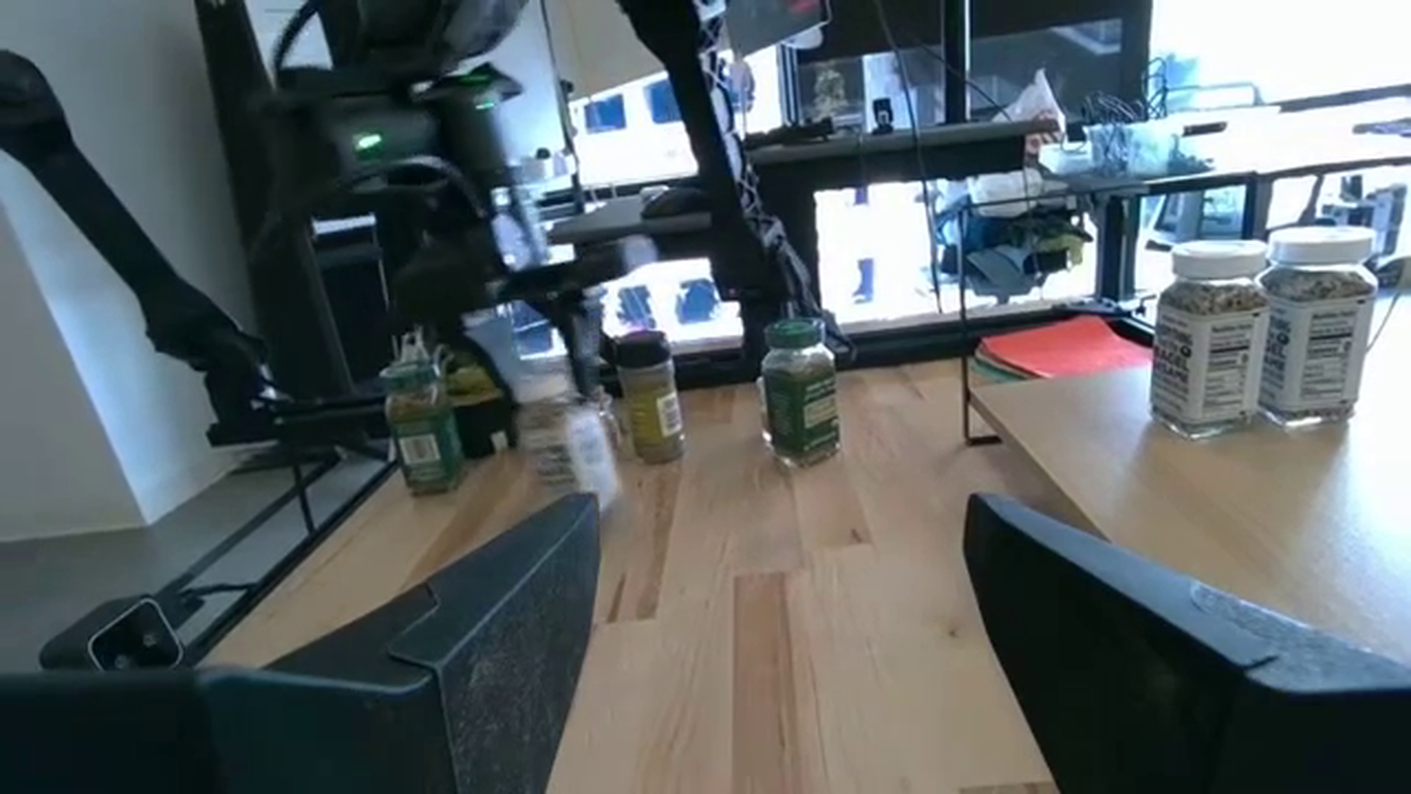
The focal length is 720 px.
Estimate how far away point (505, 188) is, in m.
0.423
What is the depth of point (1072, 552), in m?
0.083
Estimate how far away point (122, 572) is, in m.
2.211
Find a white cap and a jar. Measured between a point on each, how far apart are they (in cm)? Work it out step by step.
White cap: pixel (1310, 243), depth ≈ 38.4 cm
Jar: pixel (1319, 285), depth ≈ 38.6 cm
Gap across the image ≈ 2.3 cm
Depth gap = 38.6 - 38.4 = 0.2 cm
Total distance = √(gap across the image² + depth gap²) = √(2.3² + 0.2²) = 2.3 cm
